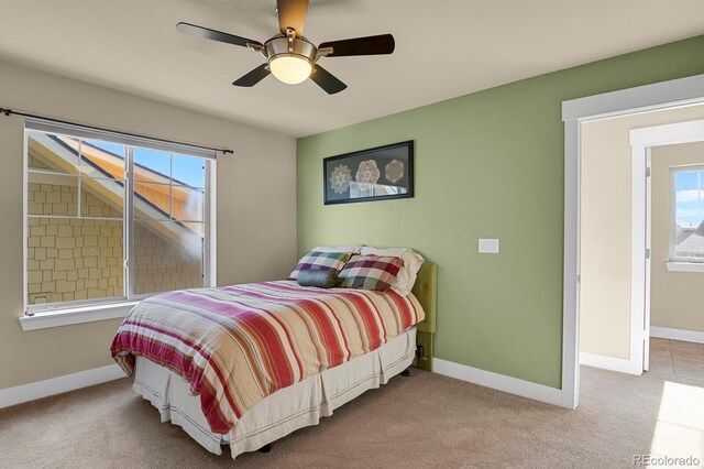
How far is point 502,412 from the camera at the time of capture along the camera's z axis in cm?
249

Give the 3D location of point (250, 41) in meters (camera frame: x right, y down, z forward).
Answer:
(-0.51, -0.96, 1.77)

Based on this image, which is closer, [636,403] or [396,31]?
[396,31]

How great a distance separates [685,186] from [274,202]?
4975mm

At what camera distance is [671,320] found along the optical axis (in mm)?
4262

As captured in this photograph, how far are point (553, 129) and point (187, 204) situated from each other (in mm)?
3389

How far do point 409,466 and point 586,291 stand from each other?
8.70 feet

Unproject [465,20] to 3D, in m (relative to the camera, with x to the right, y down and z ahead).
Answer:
(0.65, -1.21, 2.02)

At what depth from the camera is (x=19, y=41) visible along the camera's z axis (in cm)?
224

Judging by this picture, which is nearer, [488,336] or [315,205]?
[488,336]

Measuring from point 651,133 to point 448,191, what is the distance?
1.86 meters

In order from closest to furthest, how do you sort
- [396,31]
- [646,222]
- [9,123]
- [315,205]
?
1. [396,31]
2. [9,123]
3. [646,222]
4. [315,205]

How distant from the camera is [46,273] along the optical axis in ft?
9.28

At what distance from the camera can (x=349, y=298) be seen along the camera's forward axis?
262 centimetres

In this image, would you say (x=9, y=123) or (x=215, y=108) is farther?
(x=215, y=108)

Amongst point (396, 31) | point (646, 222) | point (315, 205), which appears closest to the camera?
point (396, 31)

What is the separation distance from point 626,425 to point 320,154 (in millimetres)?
3678

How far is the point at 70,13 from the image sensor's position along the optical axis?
1.97 meters

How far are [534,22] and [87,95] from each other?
3.31 meters

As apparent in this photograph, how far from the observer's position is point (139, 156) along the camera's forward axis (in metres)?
3.31

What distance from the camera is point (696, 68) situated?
216cm

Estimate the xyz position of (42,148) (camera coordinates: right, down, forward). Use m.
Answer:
(-2.48, -0.69, 2.86)

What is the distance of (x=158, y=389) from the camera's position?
7.68ft
